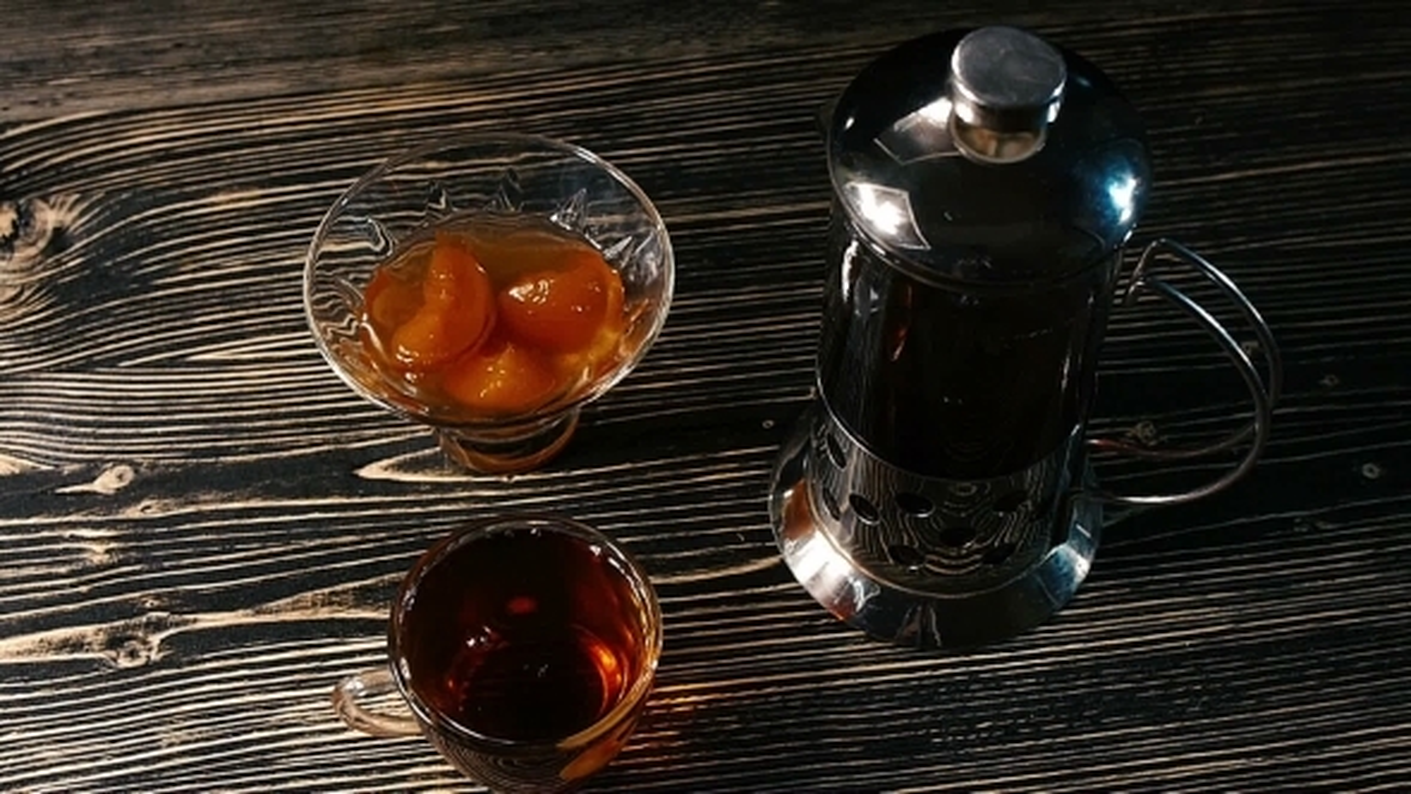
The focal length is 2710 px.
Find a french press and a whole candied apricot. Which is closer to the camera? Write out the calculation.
French press: at (976, 338), depth ≈ 73.5 cm
Whole candied apricot: at (446, 309), depth ≈ 81.9 cm
Depths: 73.5 < 81.9
Closer to the camera: french press
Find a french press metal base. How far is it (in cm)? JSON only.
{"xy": [929, 539], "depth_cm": 80.5}
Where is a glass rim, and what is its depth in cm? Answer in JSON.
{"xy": [489, 142], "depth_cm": 86.9}
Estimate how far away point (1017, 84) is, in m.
0.70
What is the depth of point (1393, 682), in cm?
80.9
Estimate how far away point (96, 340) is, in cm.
87.5
